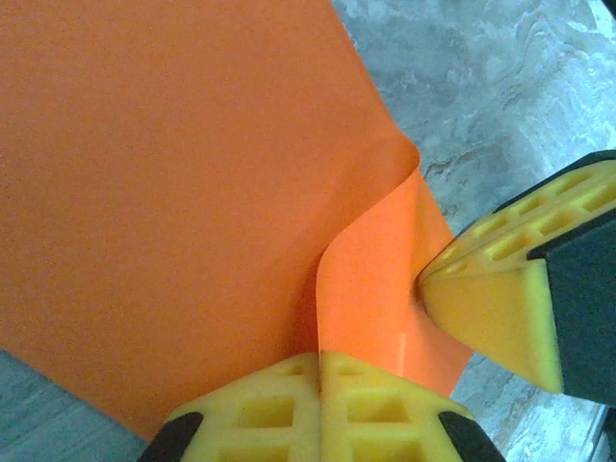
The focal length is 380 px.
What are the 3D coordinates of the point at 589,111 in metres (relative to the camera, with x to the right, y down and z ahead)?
(0.148, -0.065, 0.200)

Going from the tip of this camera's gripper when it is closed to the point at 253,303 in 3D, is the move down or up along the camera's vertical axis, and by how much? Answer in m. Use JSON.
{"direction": "up", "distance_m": 0.019}

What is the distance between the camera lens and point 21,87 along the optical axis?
0.197 ft

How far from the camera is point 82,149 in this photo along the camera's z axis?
0.215 feet

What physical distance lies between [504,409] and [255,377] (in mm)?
133

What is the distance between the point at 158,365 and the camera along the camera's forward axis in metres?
0.075

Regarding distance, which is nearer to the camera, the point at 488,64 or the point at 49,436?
the point at 49,436

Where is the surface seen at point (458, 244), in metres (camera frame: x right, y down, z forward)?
(0.047, 0.004, 0.122)

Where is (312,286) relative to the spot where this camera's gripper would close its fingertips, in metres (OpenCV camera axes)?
(-0.001, -0.021, 0.002)

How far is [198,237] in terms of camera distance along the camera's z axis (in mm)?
78

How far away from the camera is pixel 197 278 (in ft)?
0.258

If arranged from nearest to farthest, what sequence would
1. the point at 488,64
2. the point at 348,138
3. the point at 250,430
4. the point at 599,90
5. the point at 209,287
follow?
the point at 250,430 → the point at 209,287 → the point at 348,138 → the point at 488,64 → the point at 599,90

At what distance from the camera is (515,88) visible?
153mm

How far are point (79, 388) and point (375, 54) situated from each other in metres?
0.106

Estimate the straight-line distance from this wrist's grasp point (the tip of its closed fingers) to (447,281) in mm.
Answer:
44

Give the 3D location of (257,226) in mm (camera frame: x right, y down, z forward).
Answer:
(-13, -1, 86)

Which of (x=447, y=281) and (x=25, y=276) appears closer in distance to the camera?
(x=25, y=276)

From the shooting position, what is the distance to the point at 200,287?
0.079m

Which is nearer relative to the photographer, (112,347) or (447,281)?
(112,347)

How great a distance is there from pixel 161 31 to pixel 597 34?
0.762ft

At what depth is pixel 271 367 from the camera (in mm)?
82

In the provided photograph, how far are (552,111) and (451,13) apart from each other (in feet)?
0.272

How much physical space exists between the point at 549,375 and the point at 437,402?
1.63 inches

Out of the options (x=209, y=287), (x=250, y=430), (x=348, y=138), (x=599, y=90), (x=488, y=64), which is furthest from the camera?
(x=599, y=90)

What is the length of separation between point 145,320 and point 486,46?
0.476 feet

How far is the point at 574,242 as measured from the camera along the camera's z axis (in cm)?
8.0

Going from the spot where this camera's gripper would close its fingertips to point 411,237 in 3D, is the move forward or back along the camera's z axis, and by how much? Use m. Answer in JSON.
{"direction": "forward", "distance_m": 0.021}
